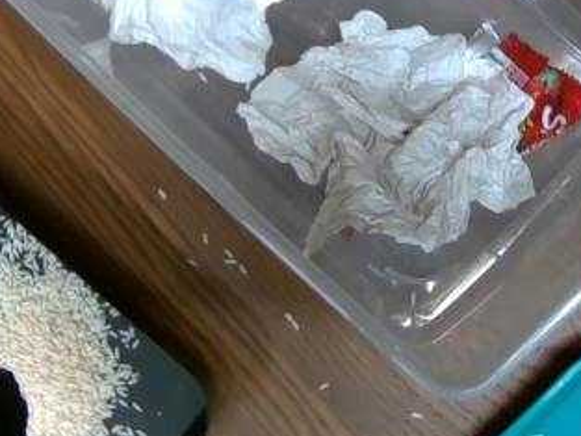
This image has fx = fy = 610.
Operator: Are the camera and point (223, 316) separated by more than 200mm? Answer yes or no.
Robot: Yes.
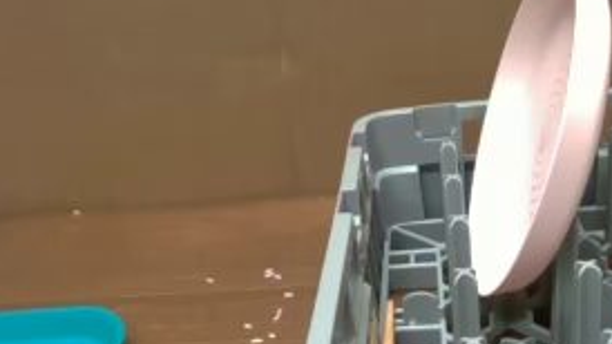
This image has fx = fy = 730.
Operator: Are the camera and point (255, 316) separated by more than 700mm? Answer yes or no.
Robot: No.
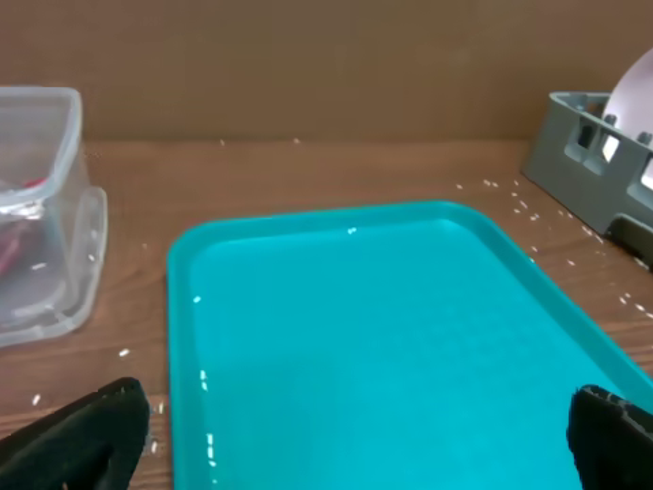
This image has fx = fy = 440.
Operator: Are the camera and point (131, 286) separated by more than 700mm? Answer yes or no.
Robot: No.
